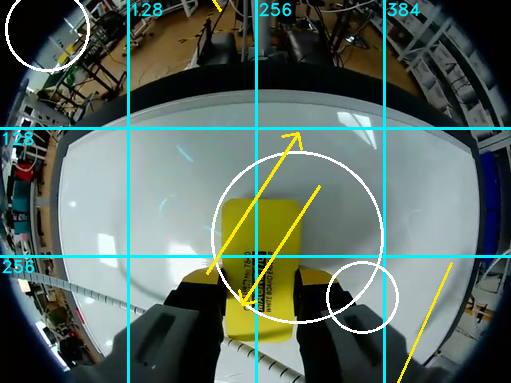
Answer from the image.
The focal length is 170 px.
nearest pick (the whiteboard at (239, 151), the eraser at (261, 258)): the eraser
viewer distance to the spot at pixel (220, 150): 0.132 m
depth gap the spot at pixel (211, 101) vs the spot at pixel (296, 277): 0.047 m
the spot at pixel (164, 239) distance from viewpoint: 0.127 m
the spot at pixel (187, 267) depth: 0.124 m
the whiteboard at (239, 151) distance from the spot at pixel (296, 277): 0.101 m
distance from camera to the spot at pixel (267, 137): 0.132 m
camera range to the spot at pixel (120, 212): 0.131 m
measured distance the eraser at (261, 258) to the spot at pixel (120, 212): 0.151 m
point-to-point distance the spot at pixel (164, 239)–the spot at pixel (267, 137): 0.125 m
